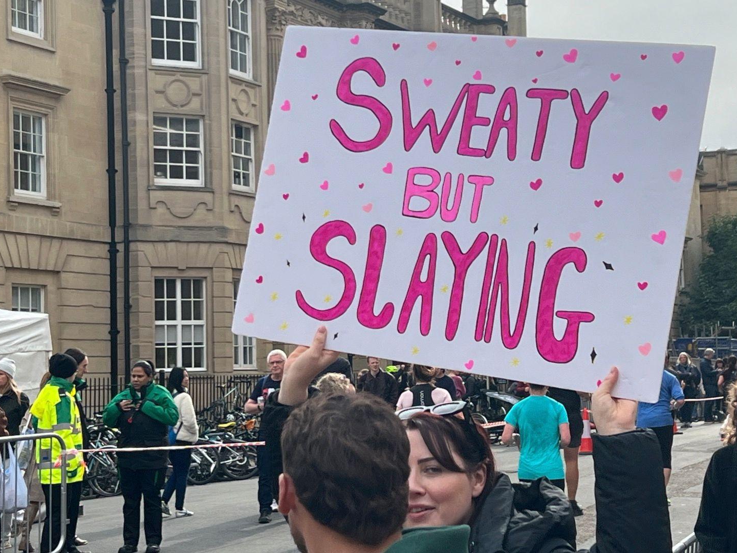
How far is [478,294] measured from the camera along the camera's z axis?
138 inches

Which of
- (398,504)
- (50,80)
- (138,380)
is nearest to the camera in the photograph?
(398,504)

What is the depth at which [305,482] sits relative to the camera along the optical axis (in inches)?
82.3

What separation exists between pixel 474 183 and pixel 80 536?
9717 mm

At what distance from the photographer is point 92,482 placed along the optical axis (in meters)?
16.2

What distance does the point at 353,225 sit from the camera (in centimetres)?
365

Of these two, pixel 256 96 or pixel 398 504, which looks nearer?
pixel 398 504

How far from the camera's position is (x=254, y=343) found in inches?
1191

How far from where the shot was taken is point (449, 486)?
3.29m

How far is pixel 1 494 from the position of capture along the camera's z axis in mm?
8570

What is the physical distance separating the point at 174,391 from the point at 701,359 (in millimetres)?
19634

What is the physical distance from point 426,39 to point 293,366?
3.37ft

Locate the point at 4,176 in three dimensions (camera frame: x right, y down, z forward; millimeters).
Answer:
(-7375, -2016, 25240)

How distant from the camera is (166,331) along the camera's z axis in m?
28.4

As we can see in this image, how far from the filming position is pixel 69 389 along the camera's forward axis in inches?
423

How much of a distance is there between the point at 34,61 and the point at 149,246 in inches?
189

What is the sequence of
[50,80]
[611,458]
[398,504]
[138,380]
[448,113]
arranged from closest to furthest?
[398,504]
[611,458]
[448,113]
[138,380]
[50,80]

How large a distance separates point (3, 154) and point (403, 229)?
2307 centimetres

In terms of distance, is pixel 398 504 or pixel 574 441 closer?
pixel 398 504

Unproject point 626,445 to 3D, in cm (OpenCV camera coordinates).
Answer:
(61, 40, 293)

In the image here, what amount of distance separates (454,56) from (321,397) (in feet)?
5.21

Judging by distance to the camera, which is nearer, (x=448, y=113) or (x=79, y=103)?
(x=448, y=113)

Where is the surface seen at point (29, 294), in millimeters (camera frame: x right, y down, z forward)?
(-7112, 382, 26175)
